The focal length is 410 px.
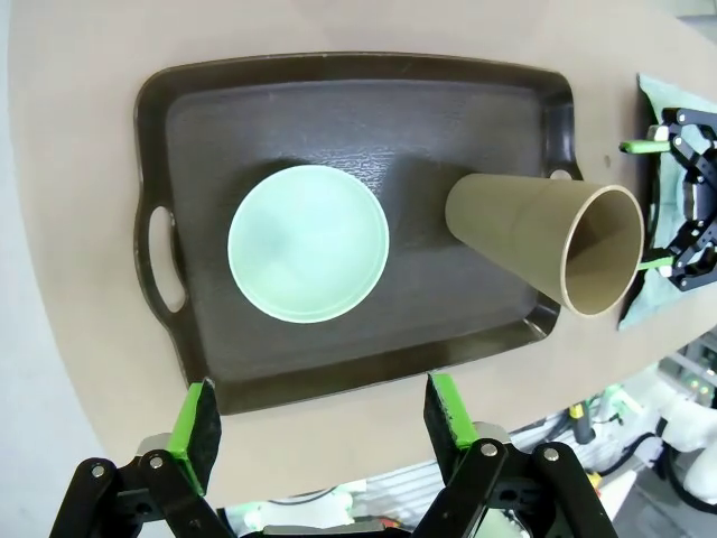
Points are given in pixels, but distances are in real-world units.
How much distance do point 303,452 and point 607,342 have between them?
1.476ft

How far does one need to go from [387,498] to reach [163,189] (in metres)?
0.658

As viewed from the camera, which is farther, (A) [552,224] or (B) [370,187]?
(B) [370,187]

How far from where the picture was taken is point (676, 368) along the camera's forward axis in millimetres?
2188

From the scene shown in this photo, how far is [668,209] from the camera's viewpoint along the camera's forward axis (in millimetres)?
461

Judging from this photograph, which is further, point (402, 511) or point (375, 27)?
point (402, 511)

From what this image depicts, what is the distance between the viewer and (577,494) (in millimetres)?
76

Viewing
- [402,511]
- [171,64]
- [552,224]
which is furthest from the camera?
[402,511]

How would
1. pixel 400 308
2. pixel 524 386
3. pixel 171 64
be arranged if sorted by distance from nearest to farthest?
pixel 171 64 → pixel 400 308 → pixel 524 386

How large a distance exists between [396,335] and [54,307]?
1.055 feet

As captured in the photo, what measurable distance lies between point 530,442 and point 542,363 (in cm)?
38.9

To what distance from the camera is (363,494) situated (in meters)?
0.659

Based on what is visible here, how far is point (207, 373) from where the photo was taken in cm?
34.2

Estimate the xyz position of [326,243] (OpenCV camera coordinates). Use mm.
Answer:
(-24, -24, 315)

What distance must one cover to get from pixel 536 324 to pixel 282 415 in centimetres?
29.3

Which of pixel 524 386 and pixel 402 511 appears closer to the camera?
pixel 524 386

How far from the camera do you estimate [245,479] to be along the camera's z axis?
1.314 feet

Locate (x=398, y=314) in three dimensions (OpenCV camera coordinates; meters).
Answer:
(0.039, 0.037, 0.383)

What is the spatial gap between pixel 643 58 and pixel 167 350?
0.653 m

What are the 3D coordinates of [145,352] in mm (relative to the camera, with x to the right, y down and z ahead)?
(-189, 69, 325)

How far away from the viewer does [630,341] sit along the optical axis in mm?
540

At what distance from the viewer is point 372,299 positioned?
1.212 ft

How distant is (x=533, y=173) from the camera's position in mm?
380
